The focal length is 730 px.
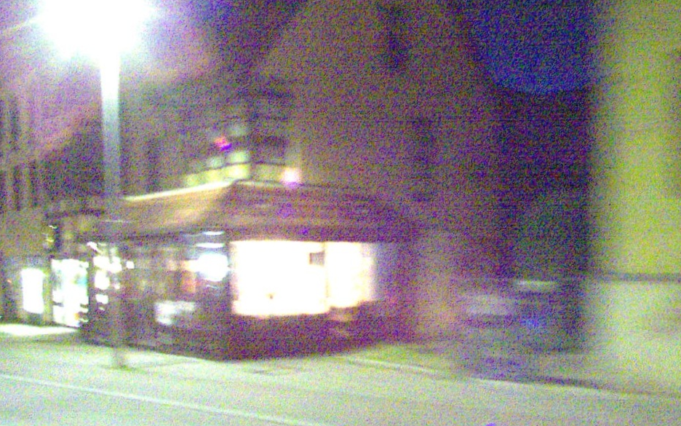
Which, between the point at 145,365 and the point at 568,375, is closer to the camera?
the point at 568,375

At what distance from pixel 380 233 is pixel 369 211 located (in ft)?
2.38

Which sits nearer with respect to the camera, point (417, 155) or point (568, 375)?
point (568, 375)

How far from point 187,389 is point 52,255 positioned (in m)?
15.4

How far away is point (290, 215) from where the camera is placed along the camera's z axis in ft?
48.8

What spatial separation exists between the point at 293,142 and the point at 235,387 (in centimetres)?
783

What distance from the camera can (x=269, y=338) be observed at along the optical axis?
45.8 ft

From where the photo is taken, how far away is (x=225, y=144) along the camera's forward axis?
1713 cm

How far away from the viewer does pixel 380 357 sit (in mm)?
14966

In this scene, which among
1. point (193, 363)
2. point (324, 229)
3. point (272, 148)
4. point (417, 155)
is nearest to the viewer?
point (193, 363)

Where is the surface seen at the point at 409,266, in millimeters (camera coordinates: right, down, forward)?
(1601, 1196, 16726)

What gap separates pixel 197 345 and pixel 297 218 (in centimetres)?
321

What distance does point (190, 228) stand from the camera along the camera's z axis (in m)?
14.4

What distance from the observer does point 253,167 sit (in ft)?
54.3

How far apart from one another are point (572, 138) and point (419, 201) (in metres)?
21.6

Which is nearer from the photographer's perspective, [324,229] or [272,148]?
[324,229]

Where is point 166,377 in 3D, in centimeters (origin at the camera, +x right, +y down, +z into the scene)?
(-293, 269, 1206)

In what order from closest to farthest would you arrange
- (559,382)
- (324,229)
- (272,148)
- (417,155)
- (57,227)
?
1. (559,382)
2. (324,229)
3. (272,148)
4. (417,155)
5. (57,227)

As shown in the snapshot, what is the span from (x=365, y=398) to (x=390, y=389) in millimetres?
725

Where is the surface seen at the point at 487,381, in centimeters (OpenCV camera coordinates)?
(199, 221, 966)

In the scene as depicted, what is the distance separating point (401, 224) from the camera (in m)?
16.8

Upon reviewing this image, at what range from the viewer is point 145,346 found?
620 inches

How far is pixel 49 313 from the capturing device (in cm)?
2553
